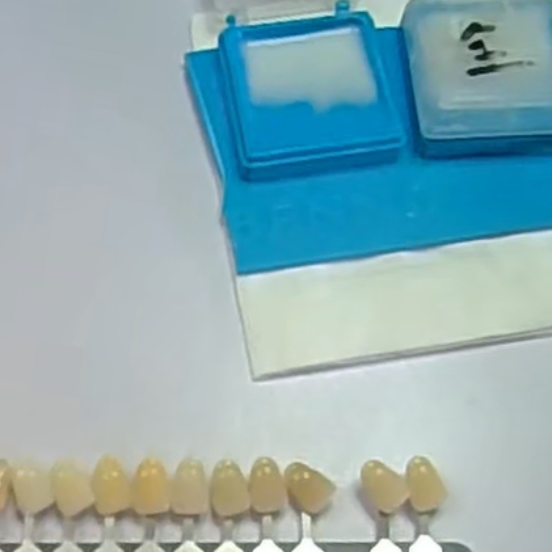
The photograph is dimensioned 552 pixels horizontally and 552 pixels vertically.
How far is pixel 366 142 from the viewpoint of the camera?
23.7 cm

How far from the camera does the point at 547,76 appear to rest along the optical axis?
0.238 metres

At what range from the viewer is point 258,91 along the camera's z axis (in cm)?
24.1

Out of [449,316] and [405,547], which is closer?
[405,547]

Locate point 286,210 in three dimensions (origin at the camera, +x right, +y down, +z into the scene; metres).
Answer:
(0.003, -0.016, 0.236)

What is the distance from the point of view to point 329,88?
243mm

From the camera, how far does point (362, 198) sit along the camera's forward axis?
0.238 m

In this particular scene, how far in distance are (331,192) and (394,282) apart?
28mm

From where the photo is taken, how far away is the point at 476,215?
0.785ft

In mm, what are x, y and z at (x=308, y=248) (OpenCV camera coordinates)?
(8, -7, 234)

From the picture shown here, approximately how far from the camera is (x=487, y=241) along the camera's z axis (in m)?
0.238

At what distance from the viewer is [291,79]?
0.243 meters

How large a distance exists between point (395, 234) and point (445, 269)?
0.049 feet

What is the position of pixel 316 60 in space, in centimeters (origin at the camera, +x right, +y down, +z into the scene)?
(1.0, -5.5, 24.6)

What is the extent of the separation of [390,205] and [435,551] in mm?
84

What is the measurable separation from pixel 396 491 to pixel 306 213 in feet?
0.235

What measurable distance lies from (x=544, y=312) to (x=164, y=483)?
0.099 meters

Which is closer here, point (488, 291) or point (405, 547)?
point (405, 547)

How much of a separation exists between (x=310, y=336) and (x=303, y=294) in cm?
1.1

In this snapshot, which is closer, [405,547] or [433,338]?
[405,547]

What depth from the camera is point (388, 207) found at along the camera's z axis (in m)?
0.237
